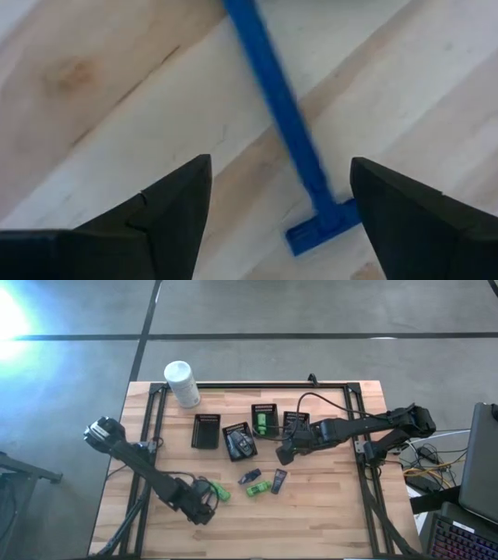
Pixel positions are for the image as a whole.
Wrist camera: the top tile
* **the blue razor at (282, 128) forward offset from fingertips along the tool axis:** 1.6cm
